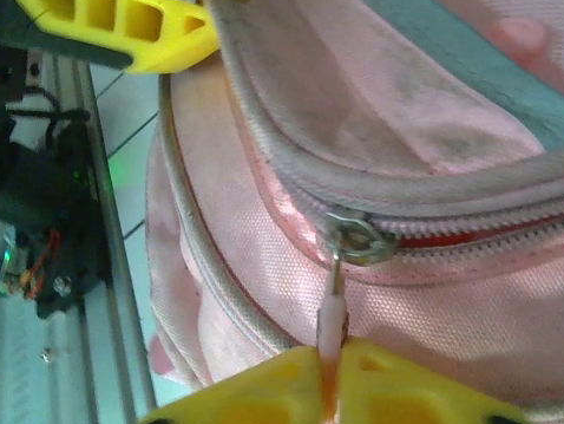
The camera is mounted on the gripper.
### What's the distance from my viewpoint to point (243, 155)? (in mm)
Maybe 133 mm.

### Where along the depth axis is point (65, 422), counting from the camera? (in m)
0.315 m or so.

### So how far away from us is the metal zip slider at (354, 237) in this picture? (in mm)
The depth is 101 mm.

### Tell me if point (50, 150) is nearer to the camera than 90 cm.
Yes.

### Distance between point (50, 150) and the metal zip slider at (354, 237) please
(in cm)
Best guess: 43.7 cm.

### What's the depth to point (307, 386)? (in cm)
7.2 cm, roughly.

